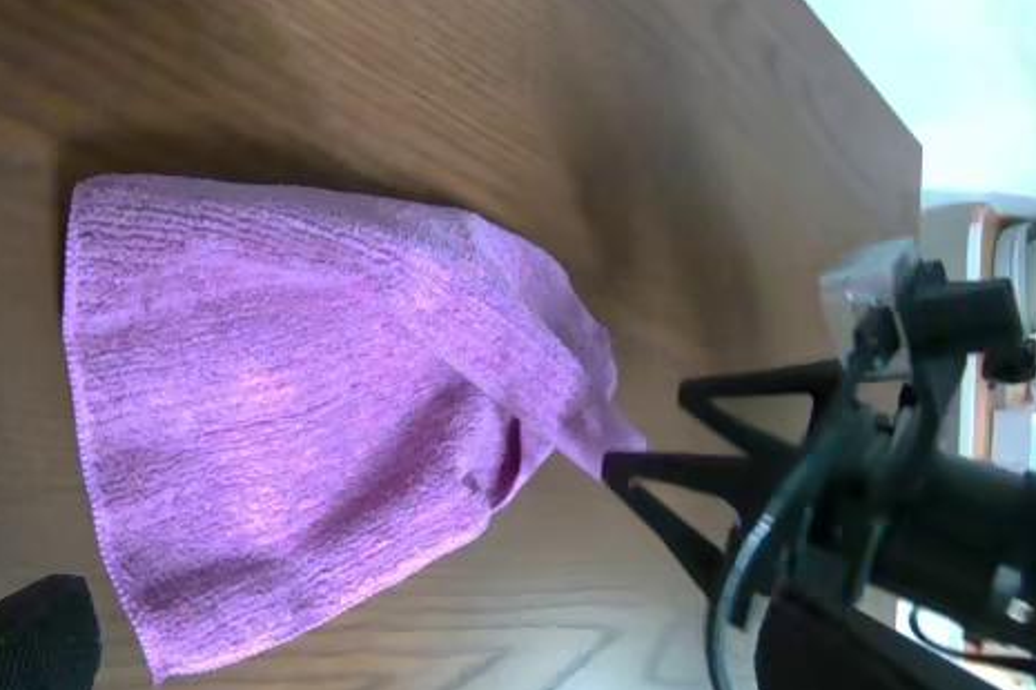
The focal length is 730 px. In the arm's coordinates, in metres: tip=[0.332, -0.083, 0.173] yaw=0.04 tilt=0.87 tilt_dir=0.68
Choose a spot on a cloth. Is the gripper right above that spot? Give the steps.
Cloth: at (341, 355)
Going straight down, the gripper lands at: (22, 468)
Offset right in the image ≈ 0.114 m
Offset up in the image ≈ 0.038 m
Image right, in the arm's axes = (cos(yaw), sin(yaw)) = (cos(0.04), sin(0.04)) = (0.999, 0.040)
Image up, in the arm's axes = (-sin(yaw), cos(yaw)) = (-0.040, 0.999)
Move = offset right * image right + offset up * image up = 0.114 * (0.999, 0.040) + 0.038 * (-0.040, 0.999) = (0.112, 0.043) m
Target = tip + move = (0.332, -0.083) + (0.112, 0.043) = (0.444, -0.040) m
Distance to move = sqrt(0.112^2 + 0.043^2) = 0.120 m
Lined up (within 0.02 m)? 0.120 >= 0.02, so no
